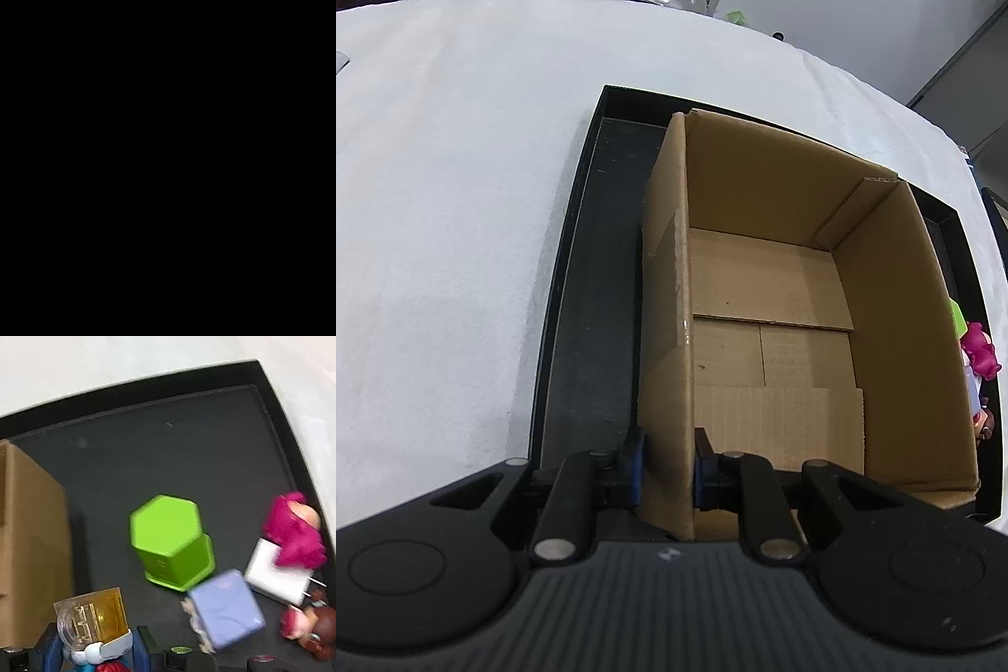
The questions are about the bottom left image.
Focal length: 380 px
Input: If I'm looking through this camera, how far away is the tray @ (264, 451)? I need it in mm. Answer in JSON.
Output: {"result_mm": 344}
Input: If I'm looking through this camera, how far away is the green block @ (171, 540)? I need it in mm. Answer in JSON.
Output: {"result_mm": 254}
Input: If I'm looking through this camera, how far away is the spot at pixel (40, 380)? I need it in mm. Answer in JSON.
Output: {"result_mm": 430}
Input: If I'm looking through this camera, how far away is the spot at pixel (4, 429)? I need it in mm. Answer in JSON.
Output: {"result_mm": 380}
